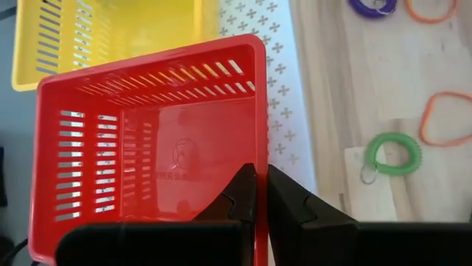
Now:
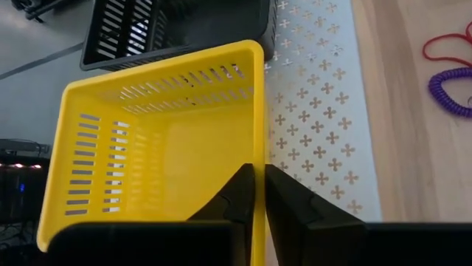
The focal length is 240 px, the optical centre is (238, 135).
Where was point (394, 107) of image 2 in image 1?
[322, 18]
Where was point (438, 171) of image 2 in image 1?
[354, 64]
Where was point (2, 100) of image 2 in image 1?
out of view
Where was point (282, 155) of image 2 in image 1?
[223, 22]
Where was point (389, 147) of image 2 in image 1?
[318, 51]
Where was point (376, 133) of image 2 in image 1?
[309, 41]
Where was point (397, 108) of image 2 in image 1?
[324, 19]
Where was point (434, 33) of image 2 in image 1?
out of view
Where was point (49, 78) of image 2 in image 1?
out of view
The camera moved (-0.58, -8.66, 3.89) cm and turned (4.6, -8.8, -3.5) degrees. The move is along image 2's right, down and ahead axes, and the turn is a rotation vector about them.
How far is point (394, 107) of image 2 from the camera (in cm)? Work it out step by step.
In image 1: (322, 18)
Lens distortion: small
Corrected for the turn = (322, 18) rotated by (-4.6, 8.8, 3.5) degrees = (369, 40)
Shift in y = 40 - 107 = -67 px
Pixels from centre = 40 - 135 = -95 px
Depth = (focal length × move down - pixels from centre × move ahead) / shift = (240 × (-8.66) - (-95) × 3.89) / (-67) = (-2078.4 - (-369.55)) / (-67) = -1708.85 / (-67) = 25.5 cm
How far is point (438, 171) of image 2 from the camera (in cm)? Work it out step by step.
In image 1: (354, 64)
Lens distortion: small
Corrected for the turn = (354, 64) rotated by (-4.6, 8.8, 3.5) degrees = (405, 88)
Shift in y = 88 - 171 = -83 px
Pixels from centre = 88 - 135 = -47 px
Depth = (focal length × move down - pixels from centre × move ahead) / shift = (240 × (-8.66) - (-47) × 3.89) / (-83) = (-2078.4 - (-182.83)) / (-83) = -1895.57 / (-83) = 22.8 cm
